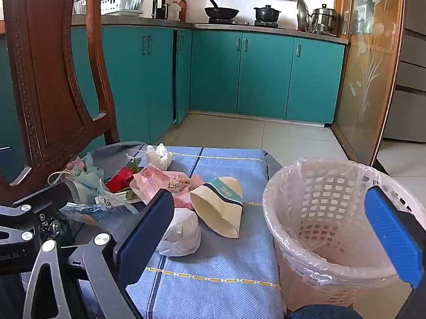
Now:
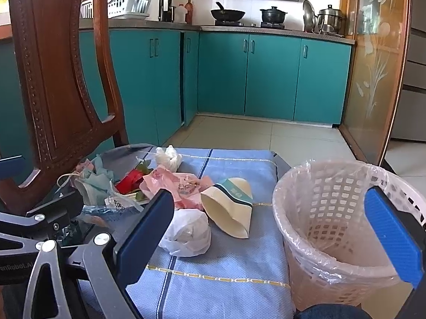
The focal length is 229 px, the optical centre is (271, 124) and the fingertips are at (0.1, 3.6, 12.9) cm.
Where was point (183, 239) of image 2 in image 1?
[172, 239]
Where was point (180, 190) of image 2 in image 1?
[170, 189]
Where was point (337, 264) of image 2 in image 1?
[327, 265]
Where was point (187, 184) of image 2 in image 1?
[177, 182]
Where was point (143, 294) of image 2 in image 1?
[133, 294]
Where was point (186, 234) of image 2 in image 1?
[175, 233]
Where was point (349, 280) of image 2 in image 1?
[341, 281]
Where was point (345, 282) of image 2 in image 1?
[336, 283]
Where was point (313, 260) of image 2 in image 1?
[303, 260]
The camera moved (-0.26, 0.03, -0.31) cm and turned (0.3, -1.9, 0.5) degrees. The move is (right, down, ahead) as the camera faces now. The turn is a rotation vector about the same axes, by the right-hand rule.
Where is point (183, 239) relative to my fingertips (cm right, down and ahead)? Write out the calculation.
In image 1: (172, 239)
Lens distortion: too large to triangulate
Depth by eye ≈ 24.5 cm
Right of the camera ≈ -11.0 cm
Down from the camera ≈ 14.4 cm
Offset = (right, down, depth) - fingertips = (-11.0, 14.4, 24.5) - (0.1, 3.6, 12.9) = (-11.1, 10.8, 11.6) cm
If I closed now, would that point be between the fingertips? no
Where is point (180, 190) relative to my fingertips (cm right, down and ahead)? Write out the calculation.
In image 1: (170, 189)
Lens distortion: too large to triangulate
Depth by eye ≈ 31.7 cm
Right of the camera ≈ -13.6 cm
Down from the camera ≈ 10.0 cm
Offset = (right, down, depth) - fingertips = (-13.6, 10.0, 31.7) - (0.1, 3.6, 12.9) = (-13.7, 6.4, 18.8) cm
If I closed now, would that point be between the fingertips? no
